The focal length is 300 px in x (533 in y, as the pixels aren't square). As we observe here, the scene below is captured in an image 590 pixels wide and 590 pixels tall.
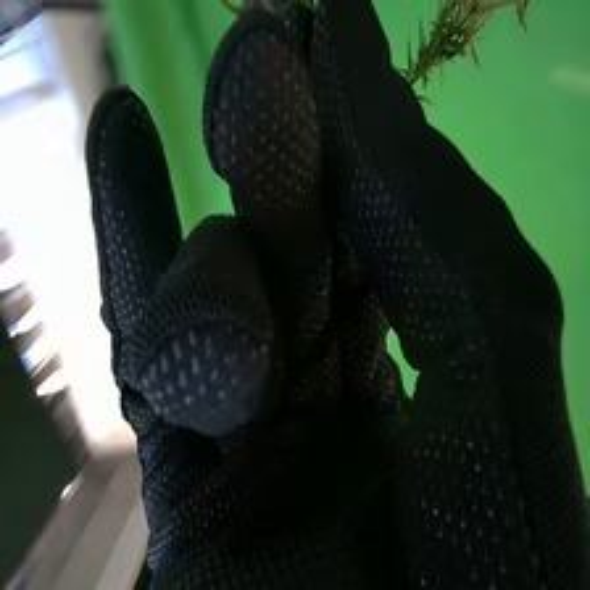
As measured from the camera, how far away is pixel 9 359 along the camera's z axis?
522mm

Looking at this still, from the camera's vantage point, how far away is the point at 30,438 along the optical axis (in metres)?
0.531

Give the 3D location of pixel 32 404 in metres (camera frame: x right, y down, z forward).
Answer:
(-0.486, 0.115, 0.541)

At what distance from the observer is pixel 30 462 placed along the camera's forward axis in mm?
527

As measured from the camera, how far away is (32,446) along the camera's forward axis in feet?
1.749

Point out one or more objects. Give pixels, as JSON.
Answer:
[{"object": "sprig", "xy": [456, 38]}]

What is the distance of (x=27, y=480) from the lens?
20.50 inches

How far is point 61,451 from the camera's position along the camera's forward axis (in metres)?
0.568

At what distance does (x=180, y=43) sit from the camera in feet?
2.726

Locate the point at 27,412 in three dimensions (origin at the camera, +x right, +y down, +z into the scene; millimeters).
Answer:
(-488, 121, 534)

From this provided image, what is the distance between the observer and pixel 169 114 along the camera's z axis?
2.892ft
